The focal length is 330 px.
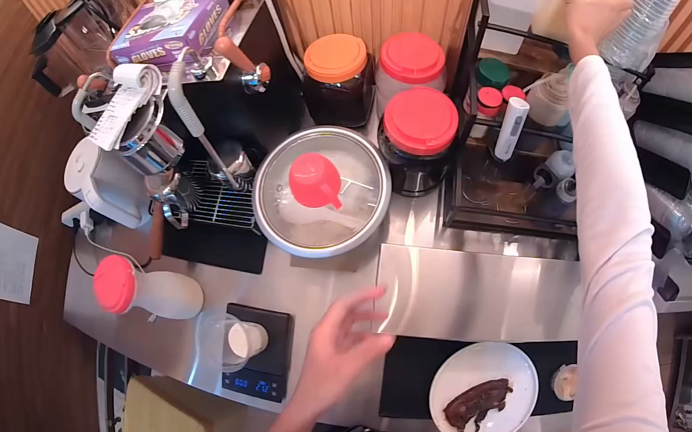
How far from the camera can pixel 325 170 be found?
0.487 m

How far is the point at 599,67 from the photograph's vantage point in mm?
235

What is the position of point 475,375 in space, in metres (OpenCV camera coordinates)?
(0.232, 0.297, 0.517)

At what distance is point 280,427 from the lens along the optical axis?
10.73 inches

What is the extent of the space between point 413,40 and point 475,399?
68.1 centimetres

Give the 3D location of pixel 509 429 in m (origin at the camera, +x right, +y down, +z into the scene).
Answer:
(0.300, 0.412, 0.468)

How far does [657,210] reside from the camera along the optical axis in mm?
359

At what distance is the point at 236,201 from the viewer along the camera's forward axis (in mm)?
619

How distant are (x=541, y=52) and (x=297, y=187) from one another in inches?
19.28

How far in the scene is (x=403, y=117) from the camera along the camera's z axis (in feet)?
1.608

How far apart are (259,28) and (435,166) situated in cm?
39.2

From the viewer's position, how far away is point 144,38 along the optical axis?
39.1 centimetres

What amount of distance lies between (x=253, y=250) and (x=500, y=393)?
1.825 feet

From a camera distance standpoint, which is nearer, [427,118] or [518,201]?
[427,118]

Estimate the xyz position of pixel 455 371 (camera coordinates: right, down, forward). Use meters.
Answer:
(0.192, 0.282, 0.517)

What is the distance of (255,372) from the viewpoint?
55.8 centimetres

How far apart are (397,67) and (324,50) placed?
14.7 cm

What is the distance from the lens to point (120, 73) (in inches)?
15.24

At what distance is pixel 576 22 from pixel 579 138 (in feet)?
0.504
